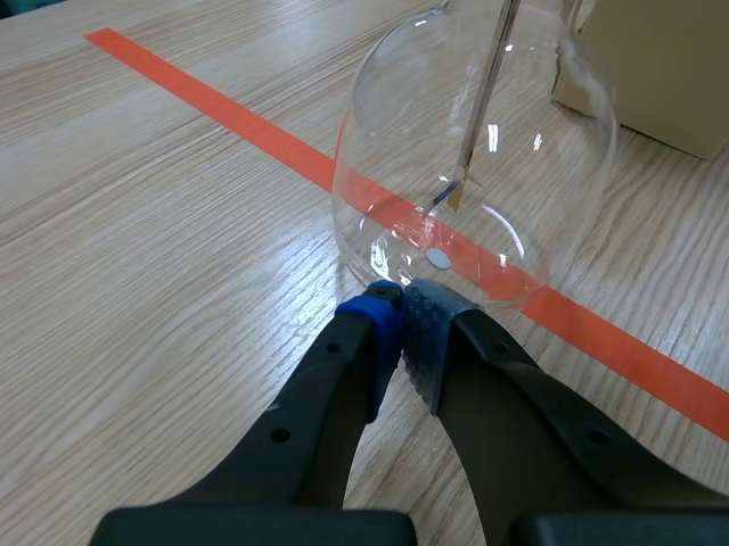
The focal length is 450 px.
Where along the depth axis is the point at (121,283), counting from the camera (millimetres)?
182mm or so.
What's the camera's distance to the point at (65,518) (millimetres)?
131mm, roughly.
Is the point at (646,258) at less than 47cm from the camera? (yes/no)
Yes
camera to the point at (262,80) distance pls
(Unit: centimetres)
Depth: 28.0cm.
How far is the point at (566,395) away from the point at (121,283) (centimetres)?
Around 17.0cm.
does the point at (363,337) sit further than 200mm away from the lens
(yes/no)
No
